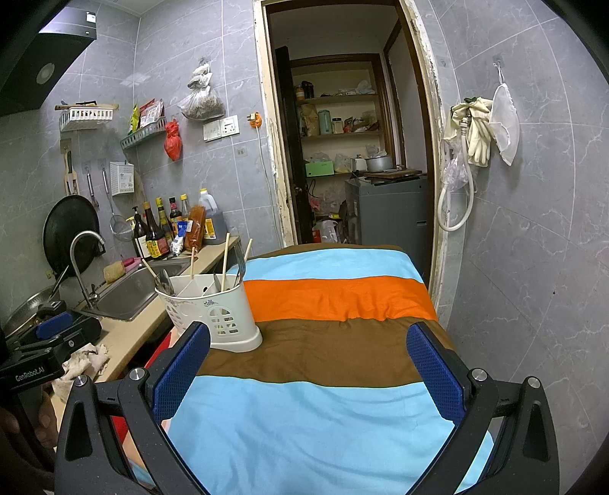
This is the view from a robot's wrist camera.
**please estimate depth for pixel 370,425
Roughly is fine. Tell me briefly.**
Pixel 370,425 has a depth from the camera of 0.22 m.

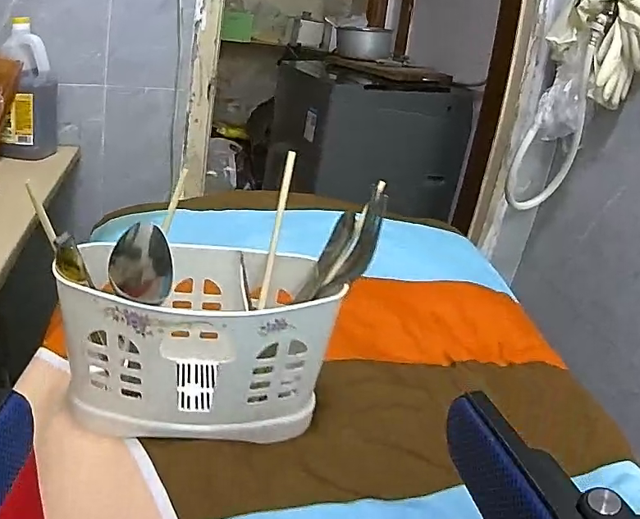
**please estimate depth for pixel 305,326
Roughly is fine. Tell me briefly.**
Pixel 305,326 has a depth from the camera of 0.32 m.

